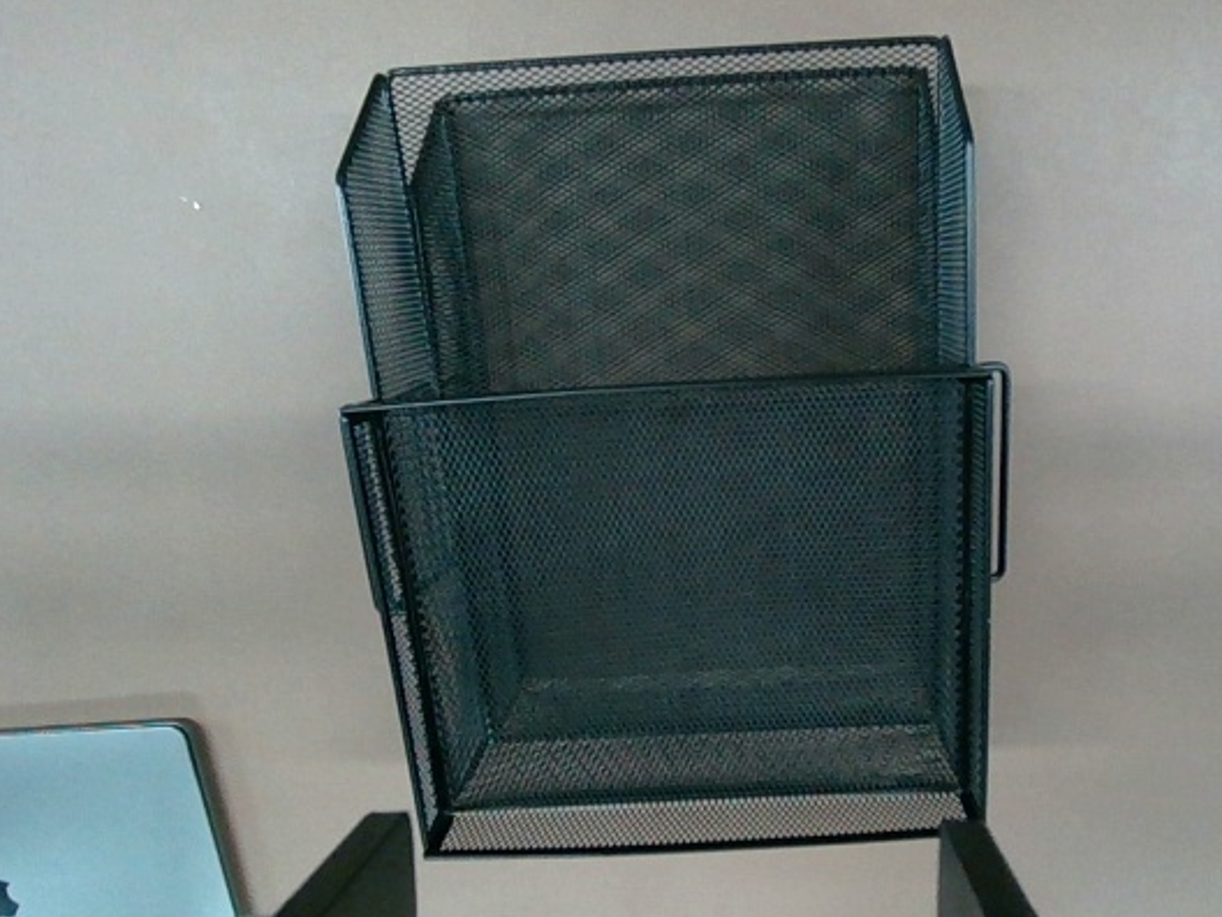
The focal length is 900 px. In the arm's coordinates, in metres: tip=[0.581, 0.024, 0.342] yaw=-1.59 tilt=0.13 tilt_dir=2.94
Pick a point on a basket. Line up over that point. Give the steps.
Basket: pixel (683, 610)
Going straight down, the gripper lands at: (731, 477)
Offset right in the image ≈ -0.028 m
Offset up in the image ≈ -0.079 m
Image right, in the arm's axes = (cos(yaw), sin(yaw)) = (cos(-1.59), sin(-1.59)) = (-0.019, -1.000)
Image up, in the arm's axes = (-sin(yaw), cos(yaw)) = (1.000, -0.019)
Move = offset right * image right + offset up * image up = -0.028 * (-0.019, -1.000) + (-0.079) * (1.000, -0.019) = (-0.078, 0.030) m
Goal = tip + move = (0.581, 0.024) + (-0.078, 0.030) = (0.503, 0.054) m
Length of the move = sqrt((-0.078)^2 + 0.030^2) = 0.084 m
Lined up before the move (within 0.02 m)? 0.084 >= 0.02, so no
